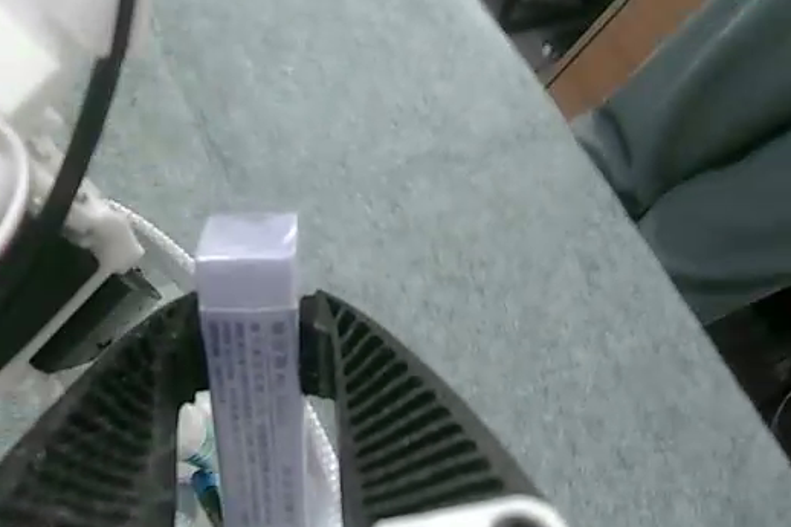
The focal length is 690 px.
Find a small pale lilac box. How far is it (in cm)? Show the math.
Location: (249, 382)
Endpoints: (207, 379), (297, 375)
Apparent size = sqrt((297 - 207)^2 + (379 - 375)^2) = 90 px
Physical size ≈ 1.7 cm
Distance = focal length * physical size / apparent size = 690 * 1.7 / 90 = 13.0 cm
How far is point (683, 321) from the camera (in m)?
0.481
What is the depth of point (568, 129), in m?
0.543
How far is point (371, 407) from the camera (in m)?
0.107
